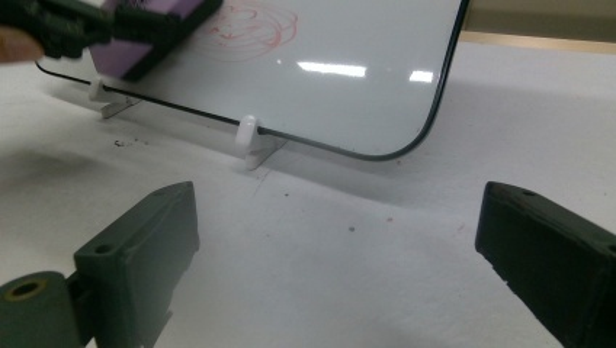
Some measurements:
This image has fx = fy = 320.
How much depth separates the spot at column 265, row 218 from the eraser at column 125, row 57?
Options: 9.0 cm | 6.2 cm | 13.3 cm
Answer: 6.2 cm
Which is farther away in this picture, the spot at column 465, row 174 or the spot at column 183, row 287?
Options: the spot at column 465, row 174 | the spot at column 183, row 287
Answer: the spot at column 465, row 174
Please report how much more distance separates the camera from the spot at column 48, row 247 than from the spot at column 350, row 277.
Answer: 2.7 cm.
